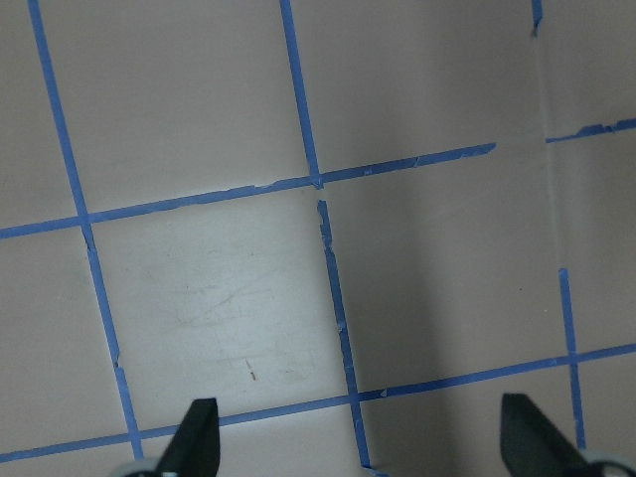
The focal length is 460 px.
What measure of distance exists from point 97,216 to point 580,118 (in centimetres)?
50.3

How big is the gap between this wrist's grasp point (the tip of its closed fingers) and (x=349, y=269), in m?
0.32

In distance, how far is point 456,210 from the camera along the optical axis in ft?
1.57

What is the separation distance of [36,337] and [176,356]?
0.486 feet

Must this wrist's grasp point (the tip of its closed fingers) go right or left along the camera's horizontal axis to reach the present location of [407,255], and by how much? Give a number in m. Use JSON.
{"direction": "right", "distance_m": 0.079}

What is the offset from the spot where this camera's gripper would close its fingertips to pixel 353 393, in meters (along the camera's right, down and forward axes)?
(0.023, 0.108, 0.340)

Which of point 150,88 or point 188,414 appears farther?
point 150,88

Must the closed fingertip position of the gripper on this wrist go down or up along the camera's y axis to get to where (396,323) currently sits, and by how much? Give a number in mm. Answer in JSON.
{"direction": "down", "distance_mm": 31}

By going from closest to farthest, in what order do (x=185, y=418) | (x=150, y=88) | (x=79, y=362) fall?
1. (x=185, y=418)
2. (x=150, y=88)
3. (x=79, y=362)

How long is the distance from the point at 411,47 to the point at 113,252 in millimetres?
367

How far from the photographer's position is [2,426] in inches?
19.55

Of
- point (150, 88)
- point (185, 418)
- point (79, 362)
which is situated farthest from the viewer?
point (79, 362)

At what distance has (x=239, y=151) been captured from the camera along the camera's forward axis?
0.47 meters

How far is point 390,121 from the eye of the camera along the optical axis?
0.47 meters

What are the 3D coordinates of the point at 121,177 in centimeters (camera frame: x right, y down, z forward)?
(-20.1, -6.4, 46.6)

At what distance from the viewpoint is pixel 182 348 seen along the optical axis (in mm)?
490

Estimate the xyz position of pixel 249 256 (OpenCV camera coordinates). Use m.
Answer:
(-0.074, 0.017, 0.479)

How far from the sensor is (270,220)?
47.5cm

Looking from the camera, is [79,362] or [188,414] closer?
[188,414]

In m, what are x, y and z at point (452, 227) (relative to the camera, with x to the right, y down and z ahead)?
(0.137, -0.014, 0.480)

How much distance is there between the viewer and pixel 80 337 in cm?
48.6

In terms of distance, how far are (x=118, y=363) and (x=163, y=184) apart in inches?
7.76

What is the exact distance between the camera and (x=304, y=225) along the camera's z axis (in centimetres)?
47.6

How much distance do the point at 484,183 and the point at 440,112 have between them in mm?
85

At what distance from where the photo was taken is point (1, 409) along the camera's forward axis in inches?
19.45

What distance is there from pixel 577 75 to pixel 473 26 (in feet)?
0.39

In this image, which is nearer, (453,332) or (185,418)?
(185,418)
